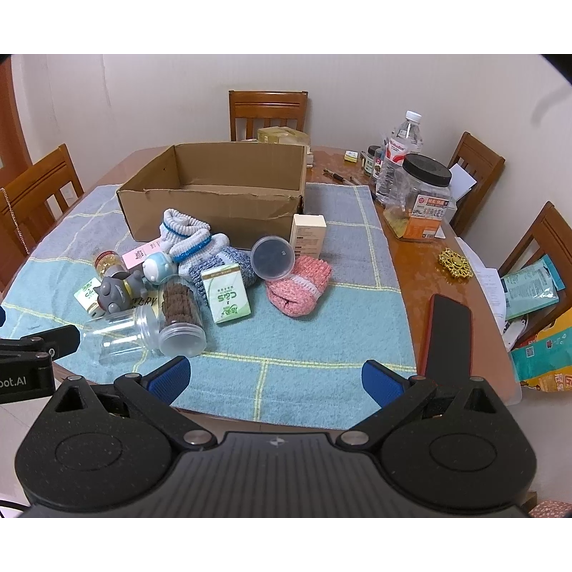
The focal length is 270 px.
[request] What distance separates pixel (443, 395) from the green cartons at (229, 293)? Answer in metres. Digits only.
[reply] 0.264
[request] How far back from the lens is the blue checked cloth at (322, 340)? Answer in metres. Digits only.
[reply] 0.313
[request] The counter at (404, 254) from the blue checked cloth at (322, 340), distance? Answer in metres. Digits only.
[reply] 0.240
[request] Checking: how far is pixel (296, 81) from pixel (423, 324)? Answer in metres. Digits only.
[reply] 1.279
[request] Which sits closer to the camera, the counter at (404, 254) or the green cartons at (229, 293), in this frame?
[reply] green cartons
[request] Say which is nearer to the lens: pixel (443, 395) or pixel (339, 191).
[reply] pixel (443, 395)
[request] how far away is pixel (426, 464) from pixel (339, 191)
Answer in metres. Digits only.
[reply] 0.583
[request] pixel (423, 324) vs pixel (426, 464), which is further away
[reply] pixel (423, 324)
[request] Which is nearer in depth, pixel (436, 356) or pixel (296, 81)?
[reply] pixel (436, 356)
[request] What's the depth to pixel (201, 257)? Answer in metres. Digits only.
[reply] 0.344
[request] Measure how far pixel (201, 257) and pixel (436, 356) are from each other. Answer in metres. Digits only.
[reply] 0.335
